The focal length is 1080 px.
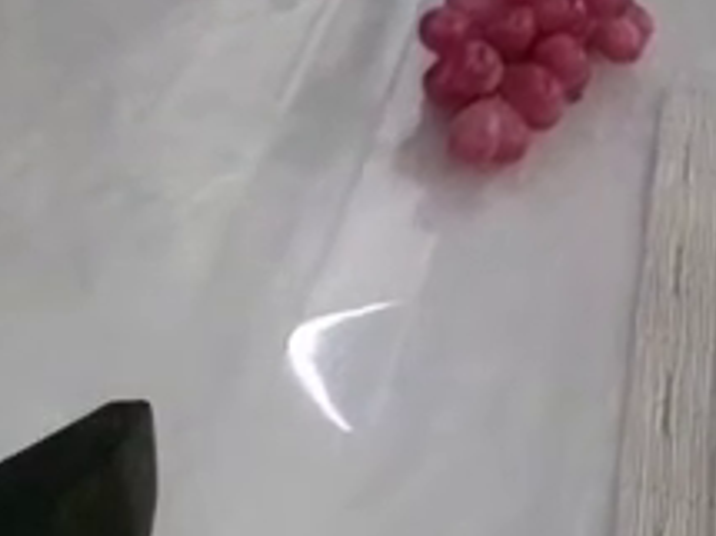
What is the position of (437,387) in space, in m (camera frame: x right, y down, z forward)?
(0.024, 0.035, 0.313)

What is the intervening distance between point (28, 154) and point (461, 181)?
143 mm

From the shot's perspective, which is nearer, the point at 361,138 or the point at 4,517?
the point at 4,517

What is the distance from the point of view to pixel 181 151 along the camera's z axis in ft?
1.20

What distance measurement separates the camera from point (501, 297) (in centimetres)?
33.8

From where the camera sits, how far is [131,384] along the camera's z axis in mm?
301

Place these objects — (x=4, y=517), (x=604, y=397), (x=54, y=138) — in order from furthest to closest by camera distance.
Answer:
(x=54, y=138)
(x=604, y=397)
(x=4, y=517)

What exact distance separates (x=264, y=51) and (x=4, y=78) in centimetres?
9.2

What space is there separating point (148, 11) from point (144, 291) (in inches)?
5.37

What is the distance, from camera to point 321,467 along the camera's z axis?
0.29 meters

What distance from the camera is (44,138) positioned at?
1.181ft

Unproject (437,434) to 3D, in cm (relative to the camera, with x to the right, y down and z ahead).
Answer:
(2.3, 4.7, 30.1)

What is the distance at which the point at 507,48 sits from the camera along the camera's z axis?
14.64 inches

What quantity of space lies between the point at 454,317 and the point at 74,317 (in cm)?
11.2

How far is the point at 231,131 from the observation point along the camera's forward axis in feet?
1.23

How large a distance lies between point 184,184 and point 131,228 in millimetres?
25

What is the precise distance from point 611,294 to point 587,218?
34mm

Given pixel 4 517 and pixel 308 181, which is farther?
pixel 308 181

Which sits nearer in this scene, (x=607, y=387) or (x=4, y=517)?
(x=4, y=517)

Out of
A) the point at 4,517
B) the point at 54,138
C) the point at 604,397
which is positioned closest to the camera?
the point at 4,517

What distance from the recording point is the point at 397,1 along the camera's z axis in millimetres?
437

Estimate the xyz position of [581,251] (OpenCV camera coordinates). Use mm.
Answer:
(74, -6, 355)

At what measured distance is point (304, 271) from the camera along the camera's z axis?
13.23 inches
